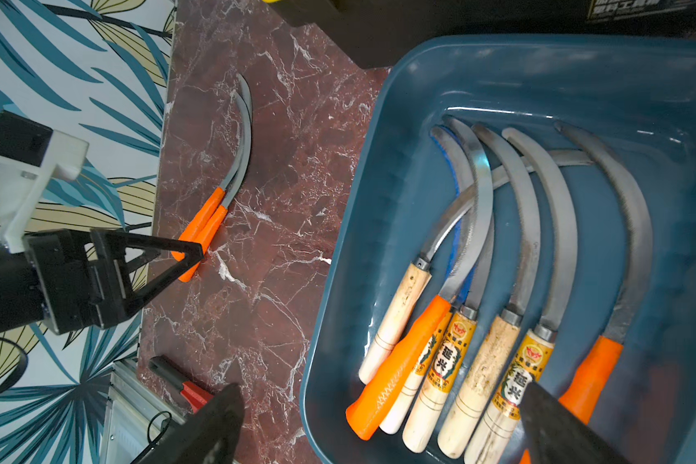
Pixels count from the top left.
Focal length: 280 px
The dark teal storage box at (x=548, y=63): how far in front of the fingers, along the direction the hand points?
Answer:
Approx. 15.8cm
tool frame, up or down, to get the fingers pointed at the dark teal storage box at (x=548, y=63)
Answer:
Up
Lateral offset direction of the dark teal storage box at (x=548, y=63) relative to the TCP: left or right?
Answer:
Right
